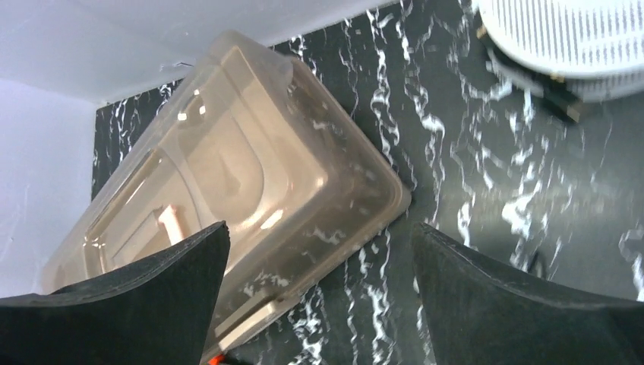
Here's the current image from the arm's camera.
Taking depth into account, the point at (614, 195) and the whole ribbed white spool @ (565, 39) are 15.2 centimetres apart.
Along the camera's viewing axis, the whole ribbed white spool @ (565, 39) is 28.3 centimetres out.
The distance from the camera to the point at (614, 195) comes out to 30.7 centimetres.
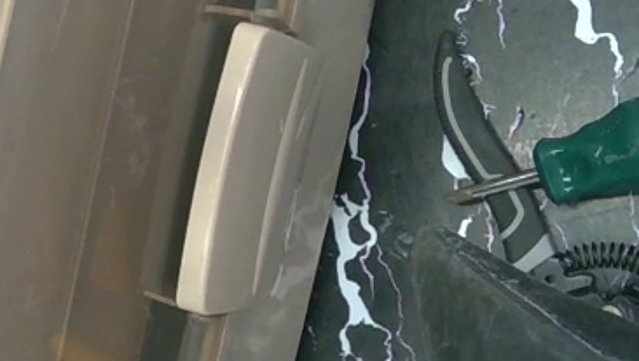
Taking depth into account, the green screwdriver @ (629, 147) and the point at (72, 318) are 19.3 centimetres apart.
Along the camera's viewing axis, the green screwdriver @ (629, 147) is 27.5 centimetres out.
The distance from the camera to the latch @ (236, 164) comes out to 22.2 centimetres.
